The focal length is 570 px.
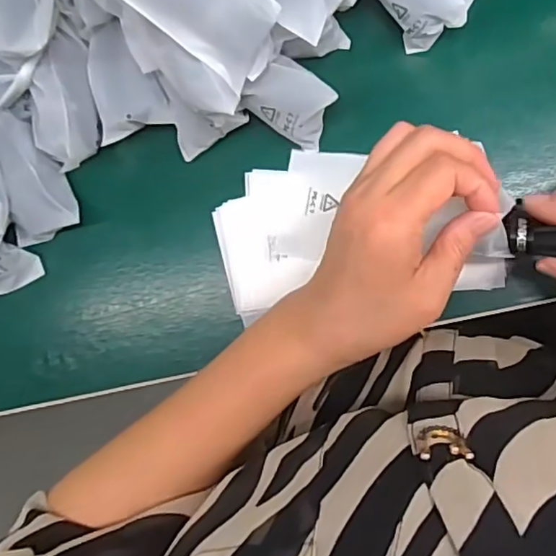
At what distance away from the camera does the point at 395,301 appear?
0.874ft

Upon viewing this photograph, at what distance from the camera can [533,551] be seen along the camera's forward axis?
20.0 cm

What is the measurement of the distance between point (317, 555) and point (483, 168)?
182 mm

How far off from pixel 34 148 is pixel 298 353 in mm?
238

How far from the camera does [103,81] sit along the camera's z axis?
1.249 feet

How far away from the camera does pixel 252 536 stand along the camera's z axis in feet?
0.795

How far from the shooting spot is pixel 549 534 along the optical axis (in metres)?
0.204

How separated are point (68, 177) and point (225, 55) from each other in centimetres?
16.5

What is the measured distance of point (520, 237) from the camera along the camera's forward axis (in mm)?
275

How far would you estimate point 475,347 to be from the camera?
1.214 ft

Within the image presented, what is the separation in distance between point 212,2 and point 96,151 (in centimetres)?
15.9

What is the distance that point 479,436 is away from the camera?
24.7 cm

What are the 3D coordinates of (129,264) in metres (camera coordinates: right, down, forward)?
(-0.094, -0.014, 0.416)

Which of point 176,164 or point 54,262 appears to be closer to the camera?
point 176,164

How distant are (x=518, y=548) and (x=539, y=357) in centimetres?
20.2

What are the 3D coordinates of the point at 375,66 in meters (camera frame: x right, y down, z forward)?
(0.067, -0.144, 0.362)

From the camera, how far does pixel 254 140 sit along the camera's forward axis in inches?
14.96

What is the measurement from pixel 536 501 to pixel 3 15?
37.2 centimetres

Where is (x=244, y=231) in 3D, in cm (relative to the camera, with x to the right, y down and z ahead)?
(-1.8, -3.3, 38.2)
